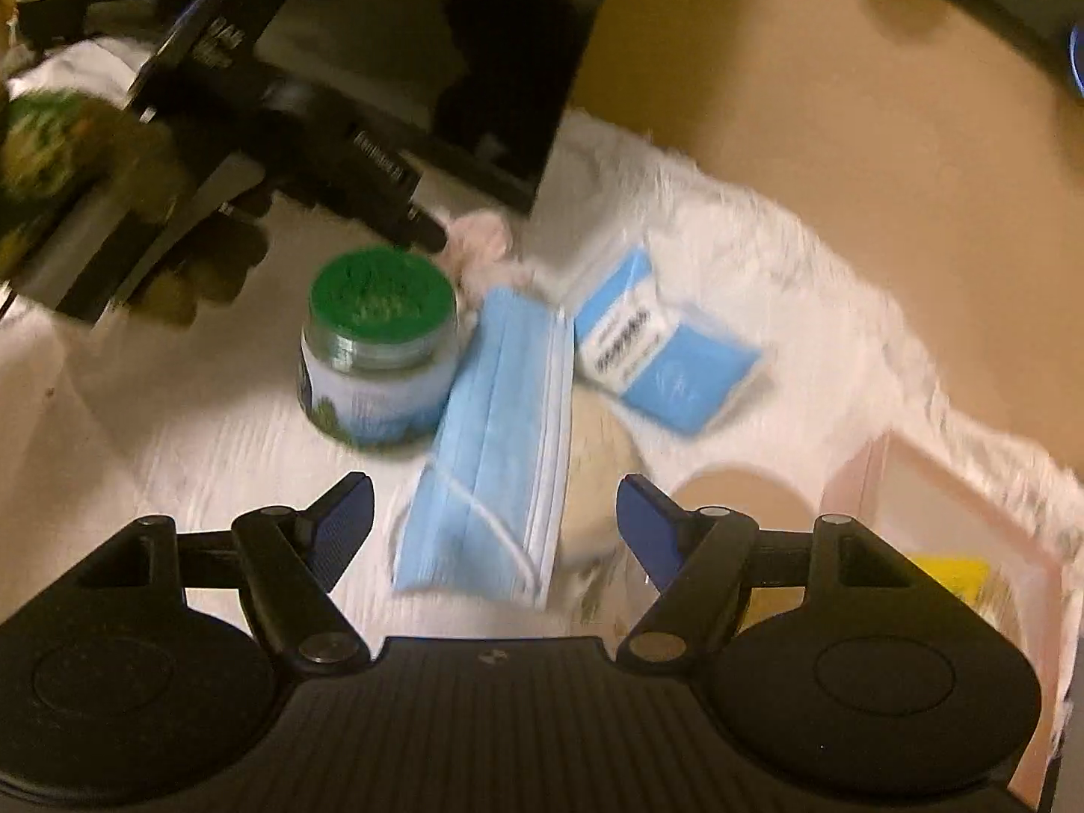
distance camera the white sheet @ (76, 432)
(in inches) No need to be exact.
Around 10 inches.
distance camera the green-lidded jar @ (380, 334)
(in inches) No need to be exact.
Around 9 inches.
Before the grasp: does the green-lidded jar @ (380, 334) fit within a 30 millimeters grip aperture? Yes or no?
No.
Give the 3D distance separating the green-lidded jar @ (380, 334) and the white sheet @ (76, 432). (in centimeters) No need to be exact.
Around 19 centimeters.
